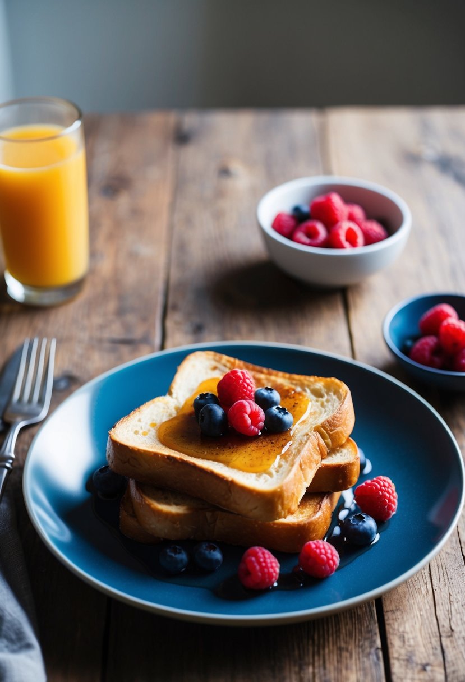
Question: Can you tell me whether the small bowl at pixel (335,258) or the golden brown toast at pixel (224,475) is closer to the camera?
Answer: the golden brown toast

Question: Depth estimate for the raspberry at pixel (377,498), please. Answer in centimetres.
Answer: approximately 62.0 cm

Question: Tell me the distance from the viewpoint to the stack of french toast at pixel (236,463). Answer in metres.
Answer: approximately 0.621 m

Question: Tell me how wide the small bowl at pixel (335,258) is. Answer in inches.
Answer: approximately 4.4 in

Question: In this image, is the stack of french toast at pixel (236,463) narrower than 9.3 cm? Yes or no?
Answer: no

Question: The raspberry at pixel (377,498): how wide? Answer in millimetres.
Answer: approximately 22 mm

